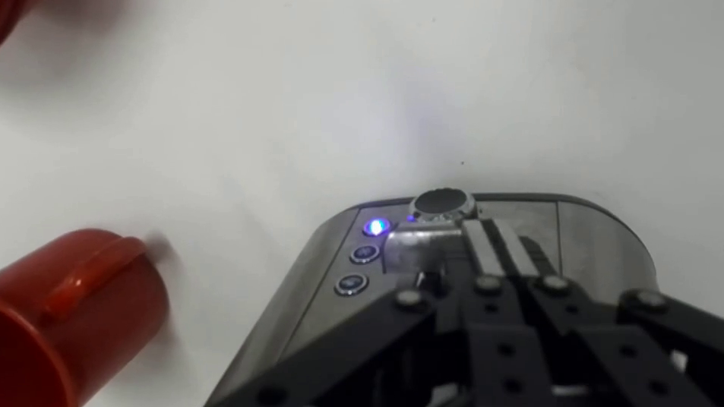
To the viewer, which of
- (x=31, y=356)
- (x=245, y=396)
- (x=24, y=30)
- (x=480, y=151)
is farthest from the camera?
(x=31, y=356)

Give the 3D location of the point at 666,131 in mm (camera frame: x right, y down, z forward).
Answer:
(122, -29, 218)

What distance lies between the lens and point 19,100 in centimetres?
32.0

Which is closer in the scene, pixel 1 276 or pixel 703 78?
pixel 703 78

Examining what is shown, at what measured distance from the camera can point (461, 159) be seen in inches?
9.85

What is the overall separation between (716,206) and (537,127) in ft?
0.26

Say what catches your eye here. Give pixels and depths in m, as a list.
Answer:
- round knob (441, 203): 0.200 m
- blue-violet light (376, 228): 0.239 m
- switch (419, 242): 0.185 m

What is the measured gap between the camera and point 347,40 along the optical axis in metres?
0.25

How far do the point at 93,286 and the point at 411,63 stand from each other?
19.3cm

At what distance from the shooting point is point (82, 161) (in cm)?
32.3

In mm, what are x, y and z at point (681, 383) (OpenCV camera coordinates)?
(52, 29, 89)

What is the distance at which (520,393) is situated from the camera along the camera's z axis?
8.7 cm

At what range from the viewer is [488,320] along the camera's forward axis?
4.38 inches

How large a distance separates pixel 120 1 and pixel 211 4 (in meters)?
0.05

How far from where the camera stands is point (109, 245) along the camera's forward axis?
0.31m

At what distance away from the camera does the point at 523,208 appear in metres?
0.22

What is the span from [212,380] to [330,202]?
0.521 feet

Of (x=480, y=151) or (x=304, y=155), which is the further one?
(x=304, y=155)
